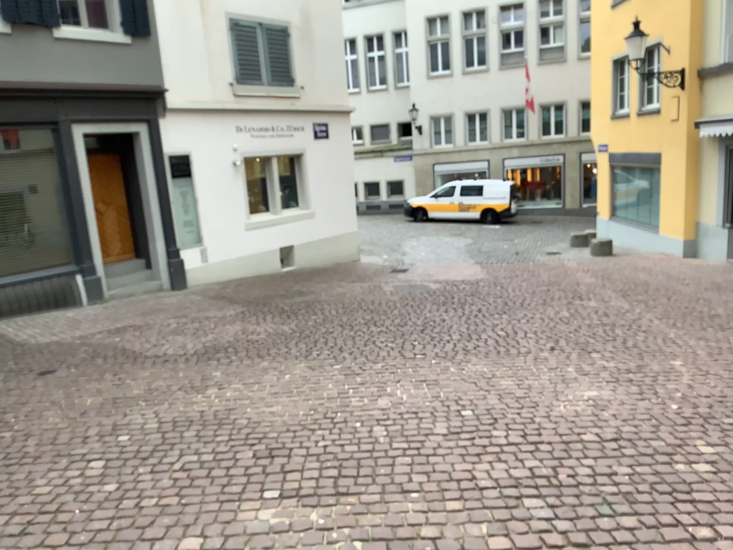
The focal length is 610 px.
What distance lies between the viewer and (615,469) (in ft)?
10.7

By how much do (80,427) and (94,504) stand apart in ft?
4.49

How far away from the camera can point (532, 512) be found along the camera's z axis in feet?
9.38

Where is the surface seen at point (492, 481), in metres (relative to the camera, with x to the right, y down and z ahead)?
(0.70, 1.08, 3.18)

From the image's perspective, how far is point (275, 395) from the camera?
191 inches

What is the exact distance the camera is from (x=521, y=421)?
4.04m

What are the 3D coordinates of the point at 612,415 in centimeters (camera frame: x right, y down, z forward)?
(171, 95, 409)

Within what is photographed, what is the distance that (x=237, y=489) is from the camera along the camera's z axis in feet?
10.4

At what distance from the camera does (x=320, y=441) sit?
3.81 metres

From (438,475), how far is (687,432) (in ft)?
5.53

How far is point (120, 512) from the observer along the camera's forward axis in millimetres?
2980

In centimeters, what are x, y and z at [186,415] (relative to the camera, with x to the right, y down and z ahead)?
(-127, 103, 443)

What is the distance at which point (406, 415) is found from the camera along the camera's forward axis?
4.22 meters

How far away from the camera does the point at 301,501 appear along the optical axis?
303 cm
